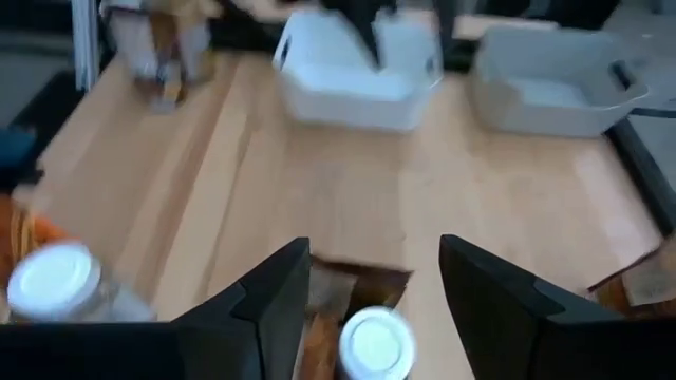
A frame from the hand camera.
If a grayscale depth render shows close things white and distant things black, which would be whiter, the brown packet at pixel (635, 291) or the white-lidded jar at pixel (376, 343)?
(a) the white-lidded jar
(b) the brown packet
a

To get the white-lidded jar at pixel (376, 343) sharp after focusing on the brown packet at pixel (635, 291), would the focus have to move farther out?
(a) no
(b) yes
a

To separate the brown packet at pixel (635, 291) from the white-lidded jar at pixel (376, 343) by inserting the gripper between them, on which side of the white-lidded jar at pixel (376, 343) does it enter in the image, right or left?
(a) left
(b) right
b

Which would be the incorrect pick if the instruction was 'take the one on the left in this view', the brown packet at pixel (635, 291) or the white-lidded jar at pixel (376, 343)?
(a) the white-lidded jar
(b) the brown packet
b

